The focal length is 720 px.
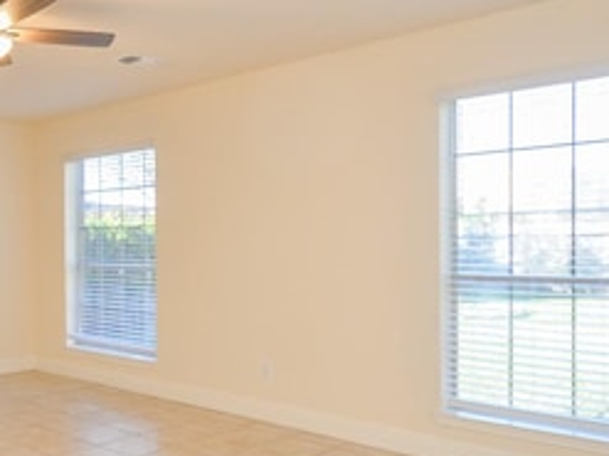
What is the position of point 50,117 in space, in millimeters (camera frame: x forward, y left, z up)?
(6792, 2512, 1104)

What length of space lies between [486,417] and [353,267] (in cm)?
118

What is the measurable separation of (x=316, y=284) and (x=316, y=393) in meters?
0.75

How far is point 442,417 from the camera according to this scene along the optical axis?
467 centimetres

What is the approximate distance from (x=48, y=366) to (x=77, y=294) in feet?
2.71

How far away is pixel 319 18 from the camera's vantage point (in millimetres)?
4280

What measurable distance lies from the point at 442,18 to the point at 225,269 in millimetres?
2389

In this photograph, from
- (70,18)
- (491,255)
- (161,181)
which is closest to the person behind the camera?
(70,18)

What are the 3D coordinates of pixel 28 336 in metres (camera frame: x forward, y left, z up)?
(7.06, 2.85, -1.14)

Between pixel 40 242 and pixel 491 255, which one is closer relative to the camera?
pixel 491 255

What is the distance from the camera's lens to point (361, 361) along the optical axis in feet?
16.4

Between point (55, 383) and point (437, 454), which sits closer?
point (437, 454)

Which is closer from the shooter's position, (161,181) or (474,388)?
(474,388)

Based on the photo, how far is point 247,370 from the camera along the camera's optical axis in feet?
18.2

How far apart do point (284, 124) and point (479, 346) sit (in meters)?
1.96

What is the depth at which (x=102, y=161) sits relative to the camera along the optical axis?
22.1 feet

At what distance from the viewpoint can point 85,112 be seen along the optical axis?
6567 millimetres

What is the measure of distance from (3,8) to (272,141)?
2.64 m

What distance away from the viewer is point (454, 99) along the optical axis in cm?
466

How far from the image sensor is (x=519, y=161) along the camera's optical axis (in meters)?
4.54

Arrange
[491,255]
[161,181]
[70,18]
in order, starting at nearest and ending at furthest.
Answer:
[70,18] < [491,255] < [161,181]

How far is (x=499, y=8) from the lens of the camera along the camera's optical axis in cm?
438

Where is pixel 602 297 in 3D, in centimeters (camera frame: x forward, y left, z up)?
(426, -146, -36)
